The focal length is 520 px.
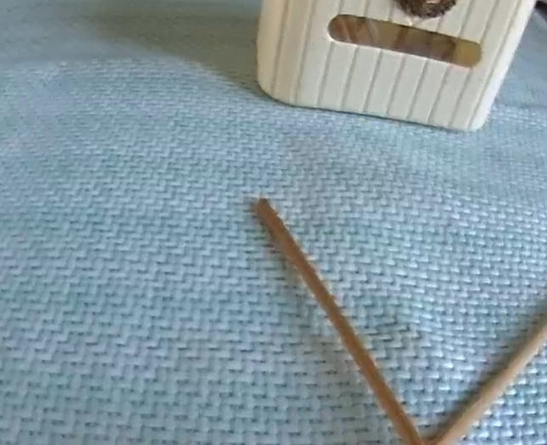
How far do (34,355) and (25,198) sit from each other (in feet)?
0.31

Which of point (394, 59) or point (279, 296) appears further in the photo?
point (394, 59)

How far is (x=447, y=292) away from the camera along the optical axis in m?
0.23

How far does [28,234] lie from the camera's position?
22.5cm

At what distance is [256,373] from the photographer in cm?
18.7

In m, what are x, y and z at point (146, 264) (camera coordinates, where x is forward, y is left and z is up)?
(0.220, 0.054, -0.017)

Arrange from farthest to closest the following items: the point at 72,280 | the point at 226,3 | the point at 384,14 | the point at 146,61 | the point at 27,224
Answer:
the point at 226,3
the point at 146,61
the point at 384,14
the point at 27,224
the point at 72,280

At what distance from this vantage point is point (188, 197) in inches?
10.06

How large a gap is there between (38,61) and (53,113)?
81mm

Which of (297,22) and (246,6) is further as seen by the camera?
(246,6)

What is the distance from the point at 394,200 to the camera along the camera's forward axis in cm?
26.6

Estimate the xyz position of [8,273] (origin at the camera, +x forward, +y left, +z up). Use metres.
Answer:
(0.207, 0.115, -0.018)

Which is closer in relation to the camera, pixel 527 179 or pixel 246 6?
pixel 527 179

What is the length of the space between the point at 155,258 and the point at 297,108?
0.514 ft

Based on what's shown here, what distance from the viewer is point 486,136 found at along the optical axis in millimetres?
355

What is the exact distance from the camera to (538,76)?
0.47m

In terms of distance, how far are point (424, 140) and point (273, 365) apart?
8.03 inches

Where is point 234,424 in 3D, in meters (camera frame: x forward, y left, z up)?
(0.170, 0.014, -0.069)

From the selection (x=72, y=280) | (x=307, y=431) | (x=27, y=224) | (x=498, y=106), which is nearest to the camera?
(x=307, y=431)

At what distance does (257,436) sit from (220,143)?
173 millimetres

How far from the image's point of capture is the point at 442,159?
0.32 meters

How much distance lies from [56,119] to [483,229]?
0.25m

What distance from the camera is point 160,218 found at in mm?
242
